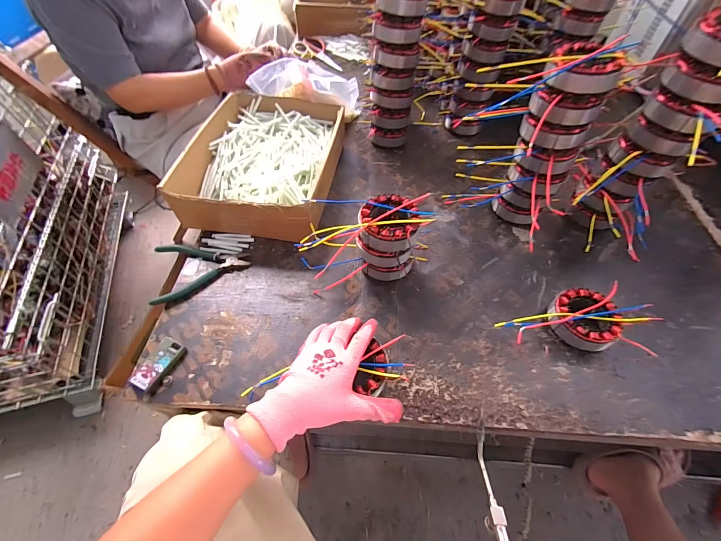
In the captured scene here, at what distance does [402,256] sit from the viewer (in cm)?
46.7

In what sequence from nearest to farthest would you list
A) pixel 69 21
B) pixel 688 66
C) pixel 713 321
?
pixel 688 66 → pixel 713 321 → pixel 69 21

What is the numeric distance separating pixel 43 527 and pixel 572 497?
1287mm

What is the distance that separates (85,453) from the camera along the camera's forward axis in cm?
87.0

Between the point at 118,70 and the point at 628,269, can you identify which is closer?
the point at 628,269

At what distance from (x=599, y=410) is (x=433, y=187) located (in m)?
0.45

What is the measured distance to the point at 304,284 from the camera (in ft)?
1.69

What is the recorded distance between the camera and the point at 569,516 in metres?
0.78

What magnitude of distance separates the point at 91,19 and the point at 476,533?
54.96 inches

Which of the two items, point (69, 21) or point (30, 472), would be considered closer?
point (69, 21)

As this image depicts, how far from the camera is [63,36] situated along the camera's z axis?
26.06 inches

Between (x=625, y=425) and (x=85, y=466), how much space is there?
1173mm

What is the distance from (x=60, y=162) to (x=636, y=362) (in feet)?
4.55

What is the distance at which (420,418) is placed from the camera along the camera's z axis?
1.334 feet

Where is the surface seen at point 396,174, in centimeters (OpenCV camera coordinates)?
(7.4, -19.9, 68.4)

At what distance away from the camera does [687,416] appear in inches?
16.03

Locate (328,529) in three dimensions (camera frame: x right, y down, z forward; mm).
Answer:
(-77, 617, 783)

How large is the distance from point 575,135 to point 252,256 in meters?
0.52

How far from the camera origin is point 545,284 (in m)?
0.52

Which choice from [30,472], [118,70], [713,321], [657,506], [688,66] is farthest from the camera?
[30,472]

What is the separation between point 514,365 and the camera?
0.45 meters

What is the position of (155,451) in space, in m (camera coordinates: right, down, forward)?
(-0.216, 0.191, 0.346)
